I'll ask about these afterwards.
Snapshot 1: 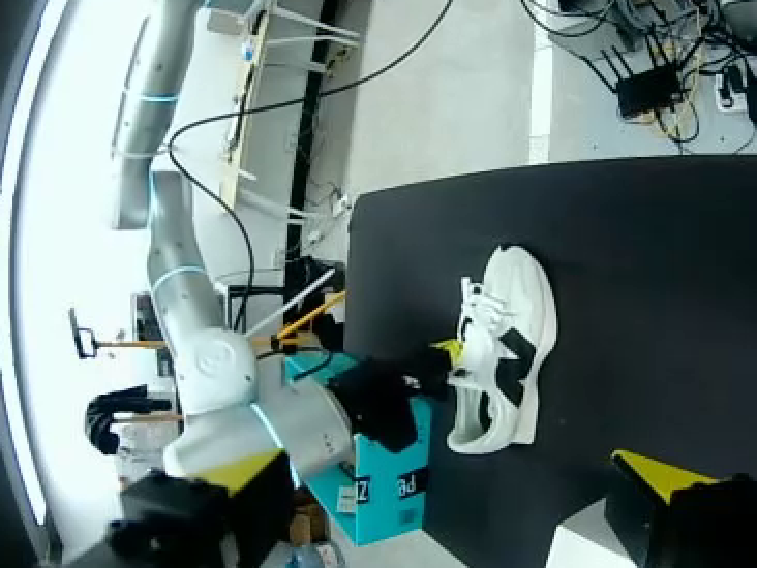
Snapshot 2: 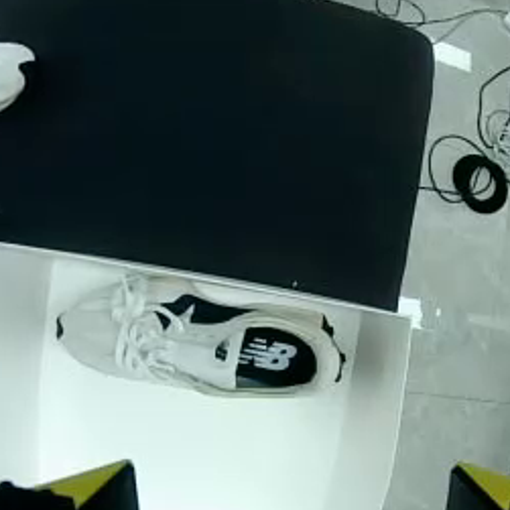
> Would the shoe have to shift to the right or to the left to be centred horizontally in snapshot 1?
Left.
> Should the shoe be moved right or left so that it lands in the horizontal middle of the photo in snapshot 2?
Right.
